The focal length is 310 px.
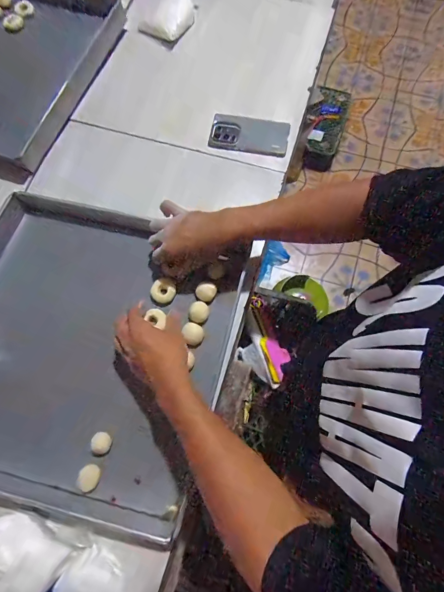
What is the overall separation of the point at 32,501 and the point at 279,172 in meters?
0.68

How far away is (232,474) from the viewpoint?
37.8cm

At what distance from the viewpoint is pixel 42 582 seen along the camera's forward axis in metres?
0.43

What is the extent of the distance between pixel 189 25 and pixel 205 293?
60.7 centimetres

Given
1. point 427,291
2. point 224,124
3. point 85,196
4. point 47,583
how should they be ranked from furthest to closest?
point 85,196, point 224,124, point 47,583, point 427,291

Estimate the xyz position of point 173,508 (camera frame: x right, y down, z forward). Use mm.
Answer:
(-71, 319, 484)

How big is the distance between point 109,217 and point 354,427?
0.52 m

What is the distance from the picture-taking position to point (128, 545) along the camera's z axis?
47.6 centimetres

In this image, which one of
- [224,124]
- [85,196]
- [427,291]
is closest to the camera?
[427,291]

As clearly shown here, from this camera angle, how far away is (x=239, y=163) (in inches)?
24.54

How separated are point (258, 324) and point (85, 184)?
0.50m

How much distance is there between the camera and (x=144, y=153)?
0.66m

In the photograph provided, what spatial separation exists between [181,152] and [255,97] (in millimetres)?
253

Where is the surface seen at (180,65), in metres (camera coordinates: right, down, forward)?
(-0.097, -0.552, 0.716)

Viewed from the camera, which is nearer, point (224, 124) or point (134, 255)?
point (224, 124)

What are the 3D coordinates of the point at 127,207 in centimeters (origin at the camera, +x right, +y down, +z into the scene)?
(-22.1, -21.2, 73.3)

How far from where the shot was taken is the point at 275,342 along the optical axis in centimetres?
66.5

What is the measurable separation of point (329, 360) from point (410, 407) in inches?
5.84

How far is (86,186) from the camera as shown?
0.70 metres

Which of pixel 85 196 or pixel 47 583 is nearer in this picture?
pixel 47 583

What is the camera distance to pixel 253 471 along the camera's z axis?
1.259ft

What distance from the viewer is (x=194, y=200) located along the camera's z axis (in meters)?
0.71

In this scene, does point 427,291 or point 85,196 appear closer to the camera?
point 427,291
